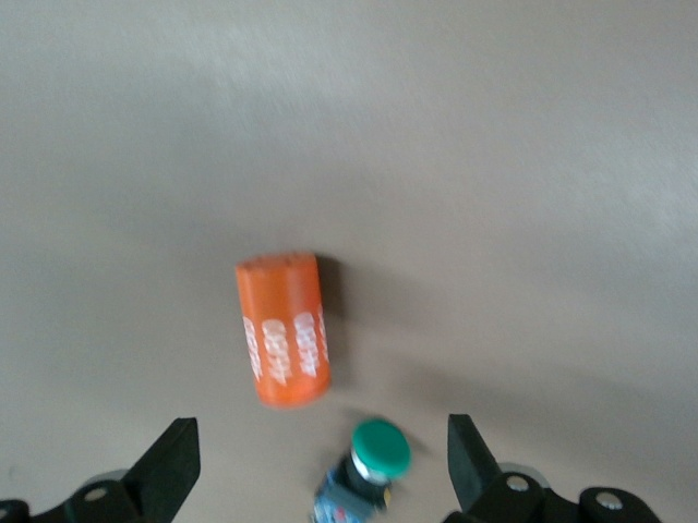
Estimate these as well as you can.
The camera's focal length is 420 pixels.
- After turning the image a quarter turn clockwise, would the orange cylinder near [277, 283] sit above or below the green cap near [382, 447]?
- above
- If a pointer landed on the orange cylinder near [277, 283] when it was meant for the green cap near [382, 447], which direction would correct it, left or right?
- right
- Reading the picture as a north-up map, is the green cap near [382, 447] further north than the orange cylinder near [277, 283]?
- no
